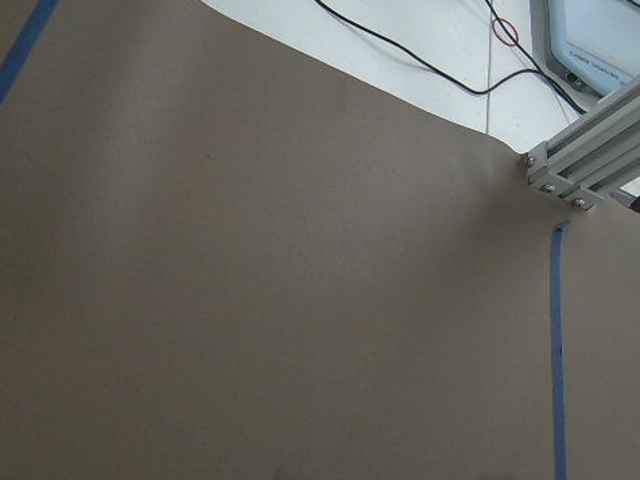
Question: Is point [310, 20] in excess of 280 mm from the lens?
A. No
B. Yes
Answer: B.

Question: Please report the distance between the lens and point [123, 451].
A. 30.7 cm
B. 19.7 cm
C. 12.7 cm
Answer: A.

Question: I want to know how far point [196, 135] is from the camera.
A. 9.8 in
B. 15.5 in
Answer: B.

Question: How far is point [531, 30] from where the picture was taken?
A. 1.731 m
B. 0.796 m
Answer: B.

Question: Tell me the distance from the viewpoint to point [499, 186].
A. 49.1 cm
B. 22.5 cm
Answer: A.

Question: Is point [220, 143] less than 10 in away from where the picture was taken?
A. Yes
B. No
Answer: B.

